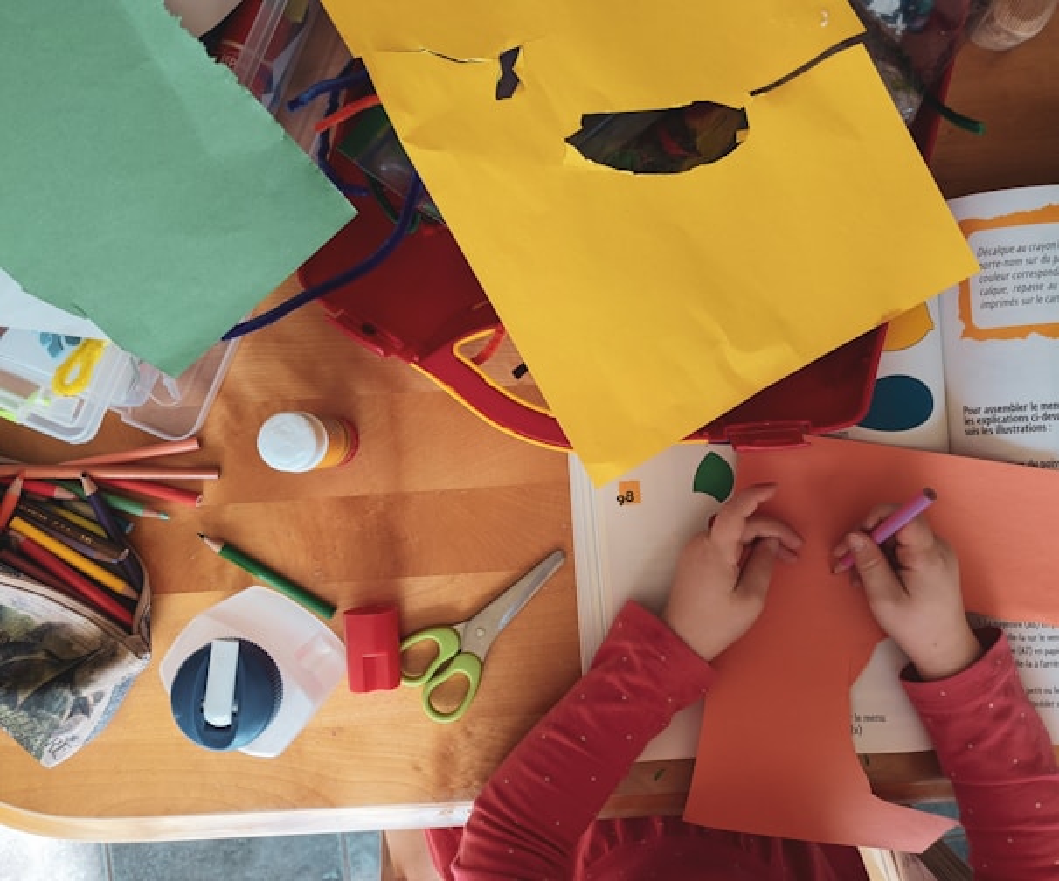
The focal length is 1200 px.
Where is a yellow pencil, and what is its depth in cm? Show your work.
Position in the image: (72, 558)
Edges: (11, 520), (135, 596)
Apparent size = sqrt((135 - 11)**2 + (596 - 520)**2) = 145 px
Real size ~ 9.6 cm
Depth = focal length * real size / apparent size = 1200 * 9.6 / 145 = 79.4 cm
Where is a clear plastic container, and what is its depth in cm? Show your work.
Position in the image: (173, 394)
Edges: (123, 420), (235, 353)
Apparent size = sqrt((235 - 123)**2 + (420 - 353)**2) = 131 px
Real size ~ 8.7 cm
Depth = focal length * real size / apparent size = 1200 * 8.7 / 131 = 79.7 cm
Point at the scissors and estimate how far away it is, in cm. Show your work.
Position in the image: (472, 640)
Edges: (423, 708), (560, 551)
Apparent size = sqrt((560 - 423)**2 + (708 - 551)**2) = 208 px
Real size ~ 13.7 cm
Depth = focal length * real size / apparent size = 1200 * 13.7 / 208 = 79.0 cm
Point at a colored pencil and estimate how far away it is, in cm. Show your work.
Position in the image: (138, 453)
Edges: (60, 464), (200, 444)
Apparent size = sqrt((200 - 60)**2 + (464 - 444)**2) = 141 px
Real size ~ 9.4 cm
Depth = focal length * real size / apparent size = 1200 * 9.4 / 141 = 80.0 cm
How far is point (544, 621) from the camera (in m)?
0.798
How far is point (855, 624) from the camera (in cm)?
78.8
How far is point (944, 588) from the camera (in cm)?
76.6
